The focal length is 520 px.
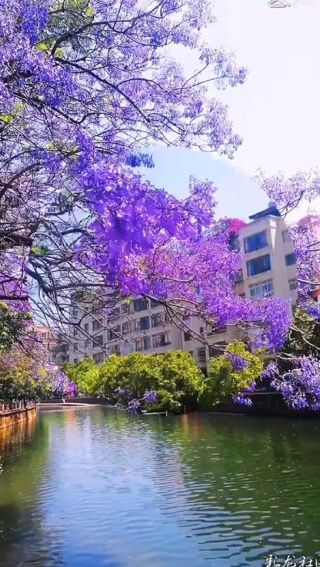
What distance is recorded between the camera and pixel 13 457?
520 inches

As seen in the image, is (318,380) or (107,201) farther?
(318,380)

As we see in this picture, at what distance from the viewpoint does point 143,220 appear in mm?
2868

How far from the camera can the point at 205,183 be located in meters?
3.77

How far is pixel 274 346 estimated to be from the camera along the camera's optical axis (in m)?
3.86

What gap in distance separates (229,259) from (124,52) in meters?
1.74

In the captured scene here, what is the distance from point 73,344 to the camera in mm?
4455

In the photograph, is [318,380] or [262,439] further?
[262,439]

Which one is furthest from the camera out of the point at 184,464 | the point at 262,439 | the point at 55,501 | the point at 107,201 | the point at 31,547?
the point at 262,439

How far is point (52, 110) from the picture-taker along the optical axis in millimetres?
3480

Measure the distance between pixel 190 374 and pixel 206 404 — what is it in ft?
11.9

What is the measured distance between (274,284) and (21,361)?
12500 millimetres

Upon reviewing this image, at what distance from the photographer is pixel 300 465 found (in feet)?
32.3

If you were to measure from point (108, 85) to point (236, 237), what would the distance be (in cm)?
197

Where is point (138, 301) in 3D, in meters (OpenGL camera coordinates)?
(-0.19, -0.15, -4.61)

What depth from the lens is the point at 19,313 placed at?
538 cm

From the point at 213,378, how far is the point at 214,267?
1549 centimetres

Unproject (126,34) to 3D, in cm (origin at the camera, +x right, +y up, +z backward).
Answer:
(-23, 168, -352)

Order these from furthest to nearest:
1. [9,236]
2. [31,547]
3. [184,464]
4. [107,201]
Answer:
1. [184,464]
2. [31,547]
3. [9,236]
4. [107,201]

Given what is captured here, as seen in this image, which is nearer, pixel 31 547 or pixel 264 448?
pixel 31 547

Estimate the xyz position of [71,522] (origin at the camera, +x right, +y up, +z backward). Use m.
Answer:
(-1.15, -3.09, -6.79)

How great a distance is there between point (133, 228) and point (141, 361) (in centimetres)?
863

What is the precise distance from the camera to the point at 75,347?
15.4 feet
